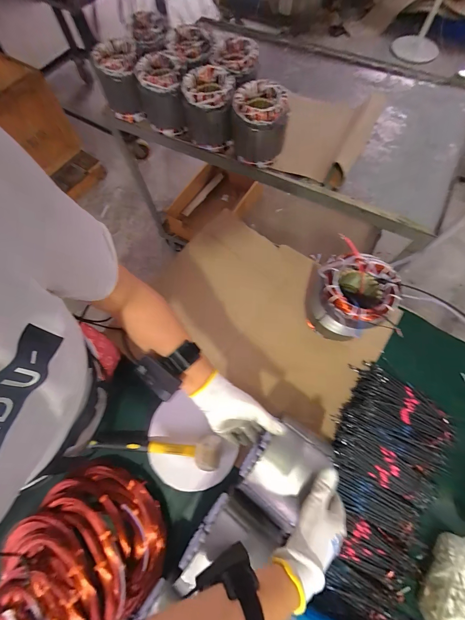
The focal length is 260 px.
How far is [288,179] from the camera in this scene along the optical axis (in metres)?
0.765

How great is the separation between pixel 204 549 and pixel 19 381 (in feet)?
1.200

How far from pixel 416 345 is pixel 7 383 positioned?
0.789 meters

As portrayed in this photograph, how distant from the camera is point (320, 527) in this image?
1.082 feet

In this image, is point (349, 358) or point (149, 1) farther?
point (149, 1)

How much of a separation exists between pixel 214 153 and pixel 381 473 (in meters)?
0.926

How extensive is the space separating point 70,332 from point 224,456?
418 millimetres

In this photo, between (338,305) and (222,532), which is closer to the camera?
(222,532)

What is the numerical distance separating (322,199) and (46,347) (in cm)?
77.3

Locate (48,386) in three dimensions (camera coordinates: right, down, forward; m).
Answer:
(-0.176, 0.074, 0.247)

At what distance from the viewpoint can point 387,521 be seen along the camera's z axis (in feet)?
1.581

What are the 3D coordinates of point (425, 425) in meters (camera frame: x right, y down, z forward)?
(0.402, 0.241, 0.535)

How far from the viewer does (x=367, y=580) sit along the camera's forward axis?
0.454 meters

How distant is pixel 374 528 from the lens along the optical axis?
1.571 feet

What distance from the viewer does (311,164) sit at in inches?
34.61

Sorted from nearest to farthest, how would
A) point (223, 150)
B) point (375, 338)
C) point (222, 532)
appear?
point (222, 532) → point (375, 338) → point (223, 150)

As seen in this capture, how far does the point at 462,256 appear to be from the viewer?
1.657 metres

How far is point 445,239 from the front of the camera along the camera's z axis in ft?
5.480

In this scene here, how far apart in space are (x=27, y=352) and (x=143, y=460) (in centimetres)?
43.4

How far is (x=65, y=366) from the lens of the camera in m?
0.262

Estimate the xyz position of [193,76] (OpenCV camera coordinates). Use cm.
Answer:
(-10.9, -65.4, 72.1)

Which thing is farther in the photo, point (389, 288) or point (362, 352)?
point (362, 352)

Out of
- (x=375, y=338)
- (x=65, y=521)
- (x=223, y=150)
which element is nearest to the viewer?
(x=65, y=521)
